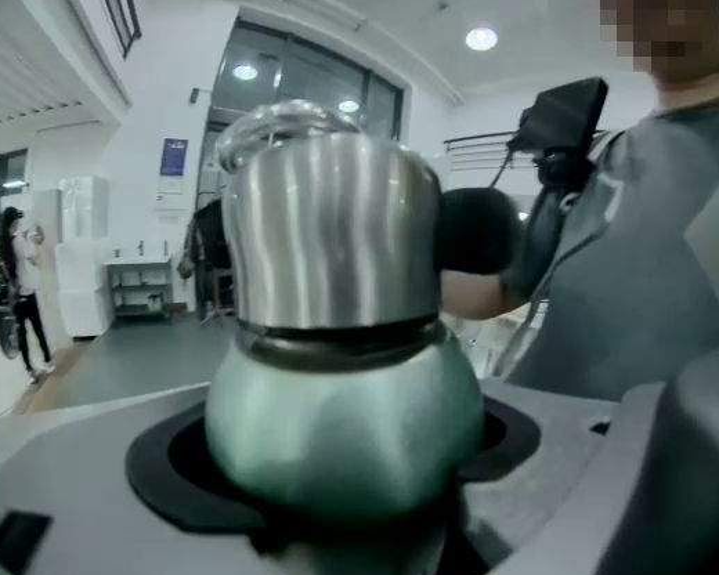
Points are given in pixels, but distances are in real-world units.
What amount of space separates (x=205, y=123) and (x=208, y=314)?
97.12 inches

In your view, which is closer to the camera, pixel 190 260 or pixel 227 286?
pixel 190 260

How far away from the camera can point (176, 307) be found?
7.048 ft

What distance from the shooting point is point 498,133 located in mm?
3306

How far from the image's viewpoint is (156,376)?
1157 mm

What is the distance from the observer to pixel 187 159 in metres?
1.792

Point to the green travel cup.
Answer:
[342, 413]

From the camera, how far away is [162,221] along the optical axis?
5.948 feet

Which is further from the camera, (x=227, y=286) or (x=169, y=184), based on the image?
(x=227, y=286)

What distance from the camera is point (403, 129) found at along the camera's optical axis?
153.60 inches

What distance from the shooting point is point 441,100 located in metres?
3.974

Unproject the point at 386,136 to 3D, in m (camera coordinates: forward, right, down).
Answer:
(3.925, 0.638, -3.294)

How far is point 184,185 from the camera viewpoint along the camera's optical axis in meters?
1.873

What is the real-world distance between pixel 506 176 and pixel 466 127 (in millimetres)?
1629

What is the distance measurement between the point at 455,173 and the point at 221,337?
5.683 meters

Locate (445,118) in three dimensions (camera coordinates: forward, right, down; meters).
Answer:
(4.226, 2.273, -4.265)

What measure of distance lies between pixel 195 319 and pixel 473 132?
6.337 meters
